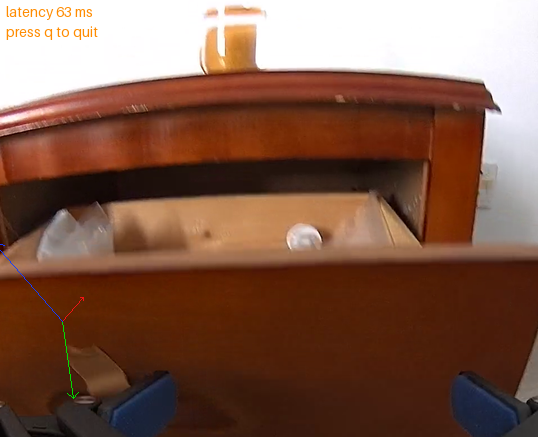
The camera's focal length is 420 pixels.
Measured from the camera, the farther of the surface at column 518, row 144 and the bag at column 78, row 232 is the surface at column 518, row 144.
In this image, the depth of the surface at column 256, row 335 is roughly 15.6 cm.
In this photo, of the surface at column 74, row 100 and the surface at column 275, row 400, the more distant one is the surface at column 74, row 100.
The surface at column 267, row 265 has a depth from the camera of 14.6 cm.
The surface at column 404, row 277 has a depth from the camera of 14.8 cm.
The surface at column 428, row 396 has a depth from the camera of 16.0 cm.
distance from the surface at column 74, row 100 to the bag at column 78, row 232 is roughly 13.1 cm
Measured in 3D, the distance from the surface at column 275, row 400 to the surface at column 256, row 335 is 3.5 cm.
